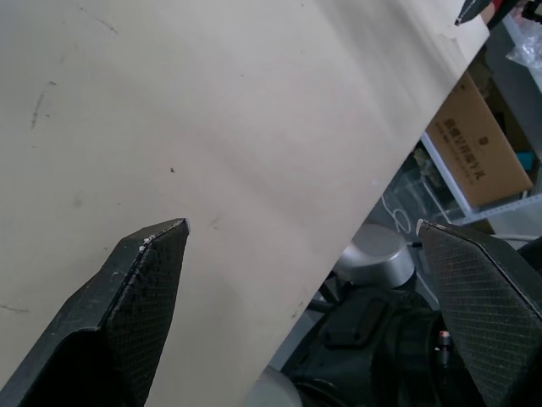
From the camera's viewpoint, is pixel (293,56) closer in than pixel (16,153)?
No.
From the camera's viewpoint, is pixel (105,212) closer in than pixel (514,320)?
No.
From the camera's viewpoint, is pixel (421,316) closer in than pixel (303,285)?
No.
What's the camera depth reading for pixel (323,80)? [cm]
19.7 centimeters.
